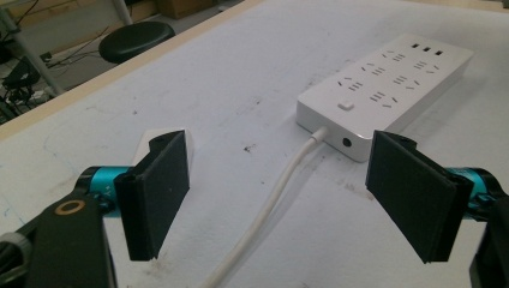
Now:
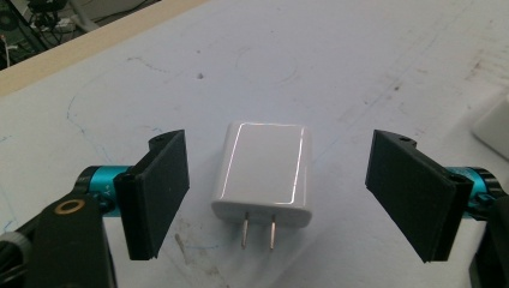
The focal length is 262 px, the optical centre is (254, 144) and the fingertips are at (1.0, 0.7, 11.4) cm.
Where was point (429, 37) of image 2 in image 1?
[285, 70]
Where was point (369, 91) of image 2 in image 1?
[240, 107]
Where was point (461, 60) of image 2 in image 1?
[301, 81]
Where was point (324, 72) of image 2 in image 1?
[215, 99]
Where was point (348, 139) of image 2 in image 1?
[222, 136]
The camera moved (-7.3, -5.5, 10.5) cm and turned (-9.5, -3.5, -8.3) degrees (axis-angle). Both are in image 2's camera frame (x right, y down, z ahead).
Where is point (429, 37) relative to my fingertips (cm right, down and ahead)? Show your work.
Same point in image 1: (285, 70)
Lens distortion: small
With the camera's turn undone = (285, 70) rotated by (9.5, 3.5, 8.3) degrees = (318, 26)
Shift in x = 318 − 429 = -111 px
Pixels from centre = 318 − 254 = 64 px
Depth = (focal length × move right − pixels from centre × move ahead) ÷ shift = (262 × (-7.3) − 64 × 10.5) ÷ (-111) = (-1912.6 − 672) ÷ (-111) = -2584.6 ÷ (-111) = 23.3 cm
Right of the camera ≈ 15.8 cm
Down from the camera ≈ -9.6 cm
From the fingertips = (right, down, depth) − fingertips = (15.8, -9.6, 23.3) − (1.0, 0.7, 11.4) = (14.8, -10.3, 11.9) cm
Between the fingers? no
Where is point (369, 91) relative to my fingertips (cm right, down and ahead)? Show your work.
Same point in image 1: (240, 107)
Lens distortion: small
With the camera's turn undone = (240, 107) rotated by (9.5, 3.5, 8.3) degrees = (265, 61)
Shift in x = 265 − 369 = -104 px
Pixels from centre = 265 − 254 = 11 px
Depth = (focal length × move right − pixels from centre × move ahead) ÷ shift = (262 × (-7.3) − 11 × 10.5) ÷ (-104) = (-1912.6 − 115.5) ÷ (-104) = -2028.1 ÷ (-104) = 19.5 cm
Right of the camera = (x − centre x) × depth ÷ focal length = (369 − 254) × 19.5 ÷ 262 = 8.6 cm
Down from the camera = (y − centre y) × depth ÷ focal length = (91 − 144) × 19.5 ÷ 262 = -3.9 cm
From the fingertips = (right, down, depth) − fingertips = (8.6, -3.9, 19.5) − (1.0, 0.7, 11.4) = (7.6, -4.6, 8.1) cm
Between the fingers? no
